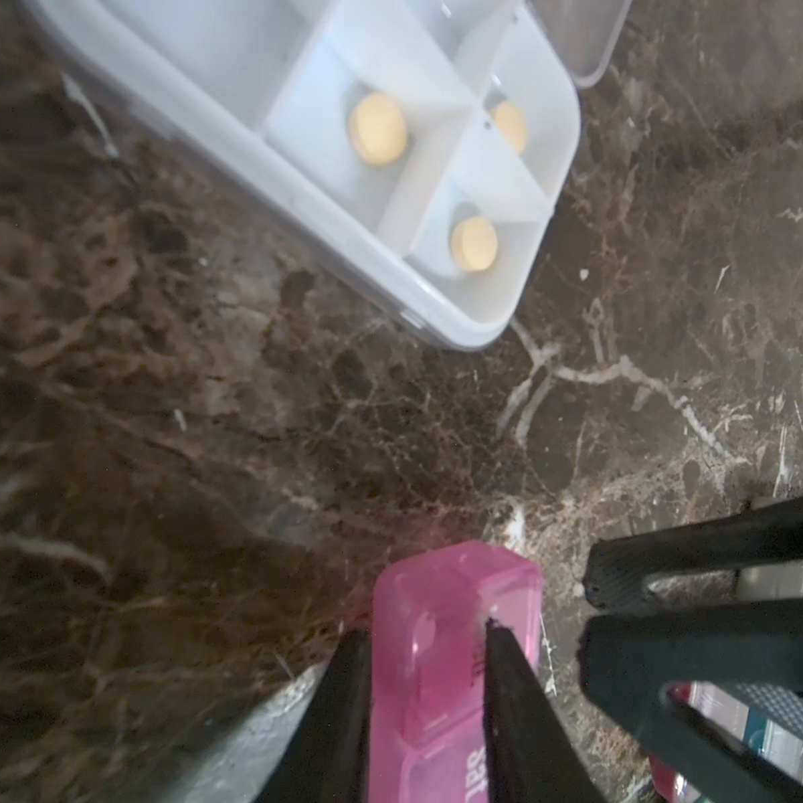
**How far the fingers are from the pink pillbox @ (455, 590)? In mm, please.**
16mm.

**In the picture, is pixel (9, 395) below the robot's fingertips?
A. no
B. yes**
A

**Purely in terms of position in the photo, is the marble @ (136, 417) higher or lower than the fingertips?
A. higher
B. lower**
A

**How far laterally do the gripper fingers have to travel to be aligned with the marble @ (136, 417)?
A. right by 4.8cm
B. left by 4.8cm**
B

